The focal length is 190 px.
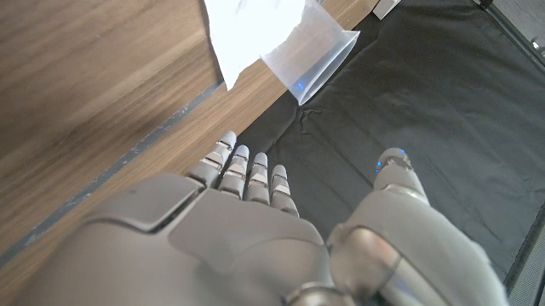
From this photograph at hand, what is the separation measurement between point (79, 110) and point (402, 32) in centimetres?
87.3

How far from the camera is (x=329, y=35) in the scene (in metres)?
0.164

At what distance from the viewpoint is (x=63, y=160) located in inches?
5.76

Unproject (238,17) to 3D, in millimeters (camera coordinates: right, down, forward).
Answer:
(-34, -120, 172)

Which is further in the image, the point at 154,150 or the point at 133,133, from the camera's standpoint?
the point at 154,150

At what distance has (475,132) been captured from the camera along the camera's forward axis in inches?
24.22

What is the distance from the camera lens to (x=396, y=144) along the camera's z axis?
57.0 cm

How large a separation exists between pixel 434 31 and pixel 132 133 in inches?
37.58

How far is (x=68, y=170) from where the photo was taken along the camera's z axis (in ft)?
0.515

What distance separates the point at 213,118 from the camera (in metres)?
0.301

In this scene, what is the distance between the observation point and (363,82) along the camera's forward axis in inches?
23.46

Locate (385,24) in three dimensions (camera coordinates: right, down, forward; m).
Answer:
(0.383, -0.439, 0.661)

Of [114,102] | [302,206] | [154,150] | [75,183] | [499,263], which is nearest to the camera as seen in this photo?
[114,102]

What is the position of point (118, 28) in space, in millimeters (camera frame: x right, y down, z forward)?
(-92, -72, 112)

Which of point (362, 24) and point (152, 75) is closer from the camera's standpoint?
point (152, 75)

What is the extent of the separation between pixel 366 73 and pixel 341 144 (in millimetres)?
246

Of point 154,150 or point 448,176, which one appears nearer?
point 154,150

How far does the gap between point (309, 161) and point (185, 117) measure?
1.157ft

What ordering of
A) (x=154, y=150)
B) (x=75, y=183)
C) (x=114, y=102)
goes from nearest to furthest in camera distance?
(x=114, y=102) < (x=75, y=183) < (x=154, y=150)

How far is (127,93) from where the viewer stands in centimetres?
14.7

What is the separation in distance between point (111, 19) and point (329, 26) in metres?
0.155

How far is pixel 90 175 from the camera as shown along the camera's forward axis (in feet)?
0.596

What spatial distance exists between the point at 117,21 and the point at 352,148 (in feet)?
1.764
